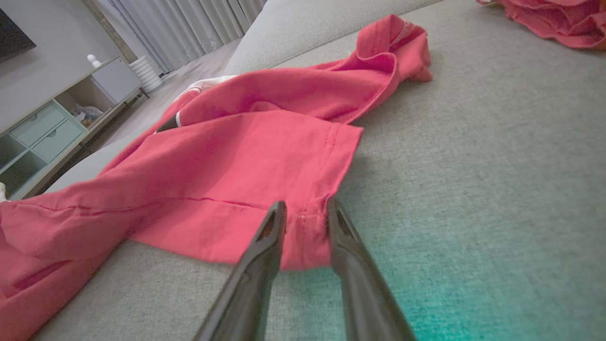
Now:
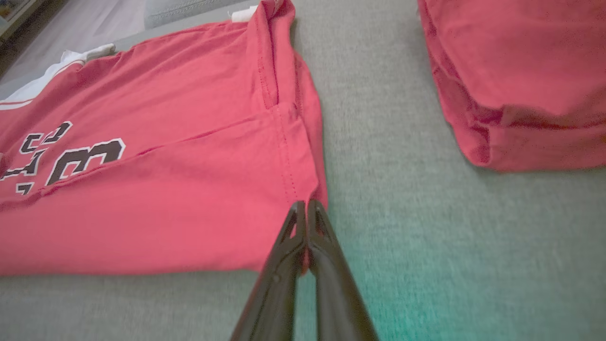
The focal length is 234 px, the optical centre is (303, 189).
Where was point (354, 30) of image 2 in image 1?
[427, 24]
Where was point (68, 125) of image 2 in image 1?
hidden
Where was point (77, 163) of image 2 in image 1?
hidden
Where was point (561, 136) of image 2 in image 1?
out of view
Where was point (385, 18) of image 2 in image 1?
[448, 14]
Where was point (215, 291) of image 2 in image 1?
[391, 183]
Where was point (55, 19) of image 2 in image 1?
[123, 125]
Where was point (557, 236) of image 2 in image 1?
out of view
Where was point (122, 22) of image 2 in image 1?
hidden
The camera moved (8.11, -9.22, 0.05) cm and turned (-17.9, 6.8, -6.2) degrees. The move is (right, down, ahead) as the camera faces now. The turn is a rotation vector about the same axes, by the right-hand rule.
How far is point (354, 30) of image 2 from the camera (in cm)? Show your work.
In image 1: (427, 24)
Lens distortion: small
Without the rotation = (427, 24) rotated by (17.9, -6.8, 6.2) degrees = (452, -83)
Disparity in y = -83 − 30 = -113 px
Pixels from centre = -83 − 189 = -272 px
Depth = (focal length × move down − pixels from centre × move ahead) ÷ disparity = (234 × (-9.22) − (-272) × 0.05) ÷ (-113) = (-2157.48 − (-13.6)) ÷ (-113) = -2143.88 ÷ (-113) = 19.0 cm
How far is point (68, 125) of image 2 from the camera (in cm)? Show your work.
In image 1: hidden, so can't triangulate
Depth ≈ 20.6 cm
